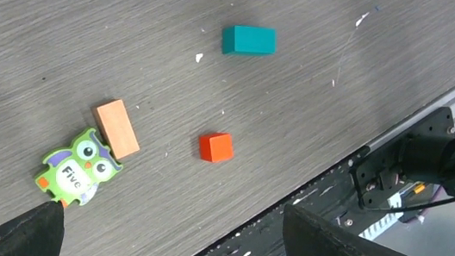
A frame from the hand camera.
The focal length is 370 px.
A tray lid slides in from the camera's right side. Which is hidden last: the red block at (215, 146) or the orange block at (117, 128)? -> the orange block
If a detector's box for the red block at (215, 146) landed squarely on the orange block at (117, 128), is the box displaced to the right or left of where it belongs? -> left
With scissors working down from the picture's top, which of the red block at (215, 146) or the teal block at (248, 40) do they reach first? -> the teal block
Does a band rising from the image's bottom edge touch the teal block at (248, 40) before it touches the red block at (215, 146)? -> no
